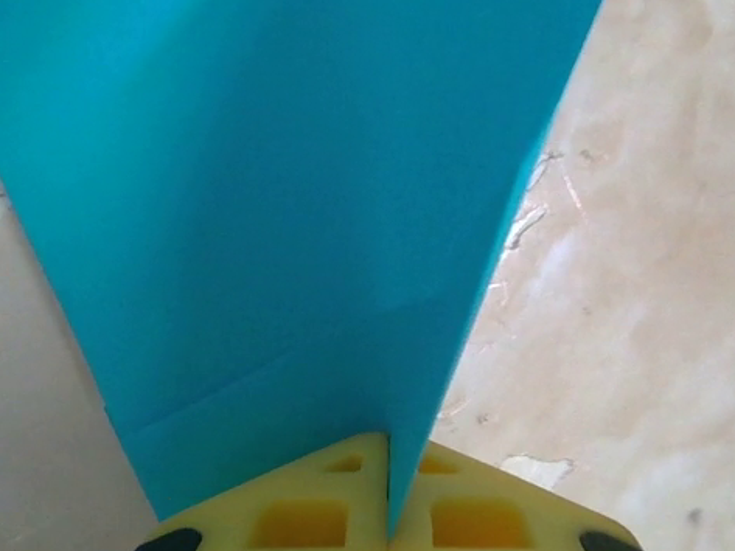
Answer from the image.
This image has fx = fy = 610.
From the viewpoint of this photo, the plane at (286,131) is 8.5 centimetres away.
The range from the camera to the spot at pixel (181,169) is 8.2 centimetres.
Measured in 3D, the distance from the plane at (286,131) to the spot at pixel (602,219) is 6.1 centimetres.
In this photo, of the spot at pixel (675,216) and the spot at pixel (435,241), the more distant one is the spot at pixel (675,216).
From the lens, the spot at pixel (213,325) is about 8.6 centimetres away.
